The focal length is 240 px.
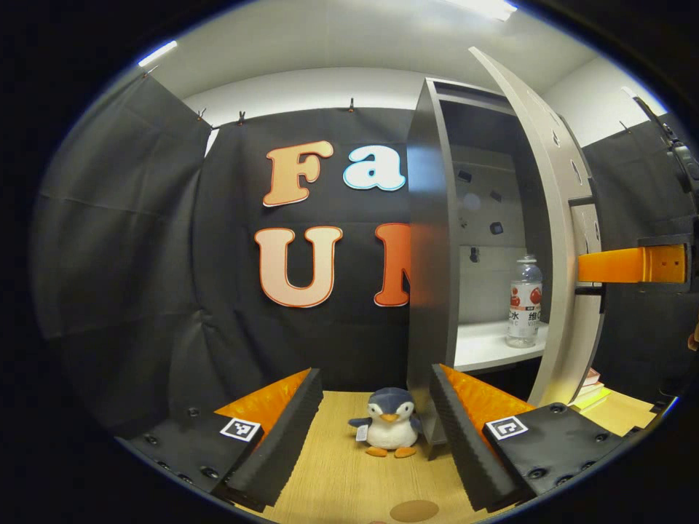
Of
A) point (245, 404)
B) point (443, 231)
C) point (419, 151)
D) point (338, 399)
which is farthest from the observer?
point (338, 399)

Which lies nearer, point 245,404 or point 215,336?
point 245,404

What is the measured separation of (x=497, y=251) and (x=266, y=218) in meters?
0.813

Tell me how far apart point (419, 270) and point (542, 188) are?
0.471 metres

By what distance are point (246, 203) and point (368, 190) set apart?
0.496m

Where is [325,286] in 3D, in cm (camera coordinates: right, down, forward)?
(-8.2, 9.5, 78.7)

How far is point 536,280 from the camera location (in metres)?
0.340

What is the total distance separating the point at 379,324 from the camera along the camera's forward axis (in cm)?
75.5

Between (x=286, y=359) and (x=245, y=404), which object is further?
(x=286, y=359)

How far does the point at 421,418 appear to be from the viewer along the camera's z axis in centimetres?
37.5

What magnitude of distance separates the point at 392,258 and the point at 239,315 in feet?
2.148

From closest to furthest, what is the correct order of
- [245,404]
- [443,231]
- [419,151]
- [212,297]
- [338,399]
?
[245,404], [443,231], [419,151], [338,399], [212,297]

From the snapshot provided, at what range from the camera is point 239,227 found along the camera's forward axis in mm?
861

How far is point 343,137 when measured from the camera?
33.69 inches

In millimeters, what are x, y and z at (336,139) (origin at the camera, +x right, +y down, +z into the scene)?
(-71, -590, 854)

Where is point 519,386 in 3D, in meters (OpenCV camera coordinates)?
(0.505, 0.441, 0.462)

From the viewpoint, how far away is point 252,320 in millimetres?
840

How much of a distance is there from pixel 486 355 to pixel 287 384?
352 mm

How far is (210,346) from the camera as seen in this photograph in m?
0.739

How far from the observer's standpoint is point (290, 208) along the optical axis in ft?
2.714

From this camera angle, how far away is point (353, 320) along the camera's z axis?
0.770 m

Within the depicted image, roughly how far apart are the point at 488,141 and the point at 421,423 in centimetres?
90.0

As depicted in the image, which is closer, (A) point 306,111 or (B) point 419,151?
(B) point 419,151
